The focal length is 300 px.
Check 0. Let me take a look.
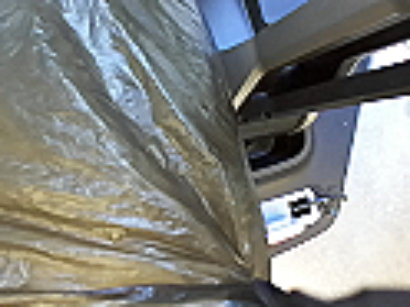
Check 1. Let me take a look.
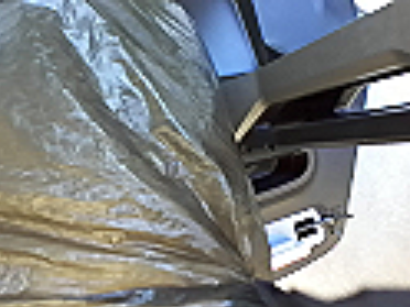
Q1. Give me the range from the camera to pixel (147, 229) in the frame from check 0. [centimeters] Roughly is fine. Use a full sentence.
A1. The range from the camera to pixel (147, 229) in the frame from check 0 is 12 cm.

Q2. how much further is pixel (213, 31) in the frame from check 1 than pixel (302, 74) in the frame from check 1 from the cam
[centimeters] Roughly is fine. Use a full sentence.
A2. Seen from the camera, pixel (213, 31) in the frame from check 1 lies further off than pixel (302, 74) in the frame from check 1 by about 29 cm.

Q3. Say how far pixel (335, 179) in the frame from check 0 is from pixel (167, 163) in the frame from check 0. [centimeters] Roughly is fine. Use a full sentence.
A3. Taking depth into account, pixel (335, 179) in the frame from check 0 and pixel (167, 163) in the frame from check 0 are 46 cm apart.

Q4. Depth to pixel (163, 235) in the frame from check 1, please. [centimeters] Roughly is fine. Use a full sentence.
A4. The distance from the camera to pixel (163, 235) in the frame from check 1 is 12 cm.

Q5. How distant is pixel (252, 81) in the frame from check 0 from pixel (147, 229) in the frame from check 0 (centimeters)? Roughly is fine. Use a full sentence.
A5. A straight line from pixel (147, 229) in the frame from check 0 to pixel (252, 81) in the frame from check 0 would be 20 cm long.

